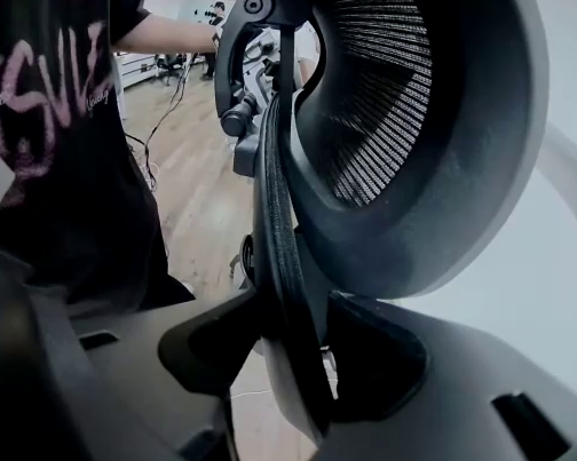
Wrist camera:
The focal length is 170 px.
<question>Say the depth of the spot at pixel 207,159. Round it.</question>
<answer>153 cm</answer>
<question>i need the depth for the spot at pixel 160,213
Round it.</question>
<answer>111 cm</answer>
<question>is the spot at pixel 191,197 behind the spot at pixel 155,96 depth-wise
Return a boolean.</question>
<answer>False</answer>
